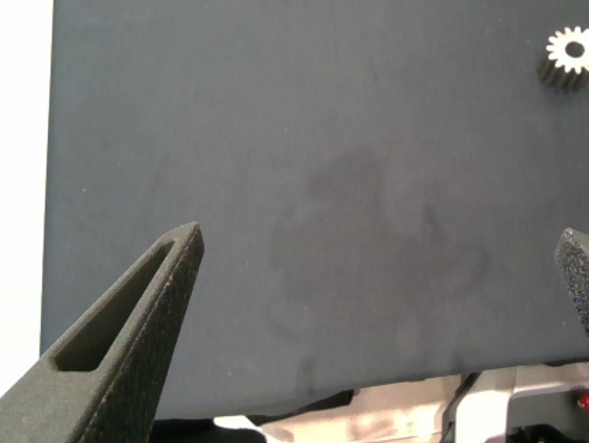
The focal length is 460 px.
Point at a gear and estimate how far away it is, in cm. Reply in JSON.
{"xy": [575, 47], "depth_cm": 35.9}
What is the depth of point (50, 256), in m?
0.37
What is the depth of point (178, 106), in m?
0.40
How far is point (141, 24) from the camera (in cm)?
41.9
